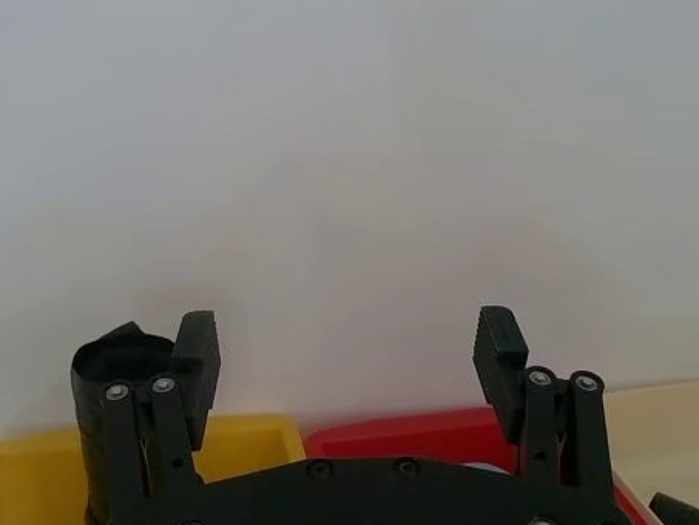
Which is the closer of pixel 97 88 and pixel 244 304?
pixel 97 88

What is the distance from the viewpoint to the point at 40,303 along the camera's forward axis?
32.6 cm

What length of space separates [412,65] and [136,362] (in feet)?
0.65

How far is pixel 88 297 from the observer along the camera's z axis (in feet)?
1.08

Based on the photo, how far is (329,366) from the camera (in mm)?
369

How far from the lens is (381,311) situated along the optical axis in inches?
14.11

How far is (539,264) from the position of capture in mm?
382

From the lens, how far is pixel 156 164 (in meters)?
0.30

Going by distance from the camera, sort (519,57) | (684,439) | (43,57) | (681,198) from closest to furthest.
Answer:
(43,57)
(519,57)
(681,198)
(684,439)

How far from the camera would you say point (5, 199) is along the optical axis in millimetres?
296

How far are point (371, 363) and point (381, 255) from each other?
0.07 m

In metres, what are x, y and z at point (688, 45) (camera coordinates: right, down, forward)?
(0.190, -0.121, 0.346)

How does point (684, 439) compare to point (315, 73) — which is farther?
point (684, 439)

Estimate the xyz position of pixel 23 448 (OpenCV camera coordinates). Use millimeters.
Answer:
(-193, 110, 349)

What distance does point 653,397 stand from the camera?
0.46m

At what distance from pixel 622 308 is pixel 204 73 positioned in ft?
1.03

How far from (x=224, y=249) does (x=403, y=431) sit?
6.74 inches

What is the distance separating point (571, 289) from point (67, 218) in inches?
12.07

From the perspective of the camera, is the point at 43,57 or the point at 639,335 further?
the point at 639,335

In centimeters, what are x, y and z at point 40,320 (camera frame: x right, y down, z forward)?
(-17.2, 3.2, 33.1)

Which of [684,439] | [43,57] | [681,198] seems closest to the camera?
[43,57]

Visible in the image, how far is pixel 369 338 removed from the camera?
1.199 feet

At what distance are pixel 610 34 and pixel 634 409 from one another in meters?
0.28
